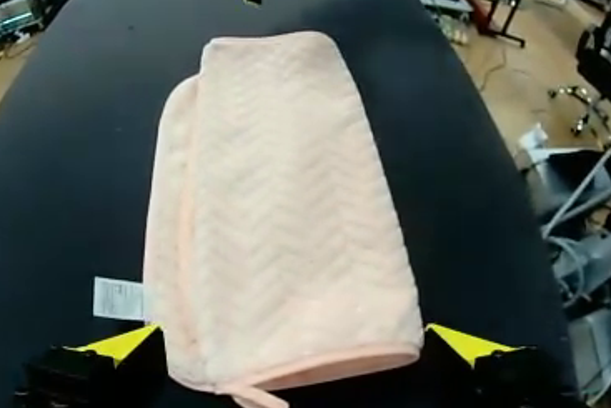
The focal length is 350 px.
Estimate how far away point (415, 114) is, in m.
0.378
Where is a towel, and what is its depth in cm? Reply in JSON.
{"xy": [280, 285], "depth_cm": 23.0}
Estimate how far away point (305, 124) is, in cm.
30.5
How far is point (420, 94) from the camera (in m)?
0.397
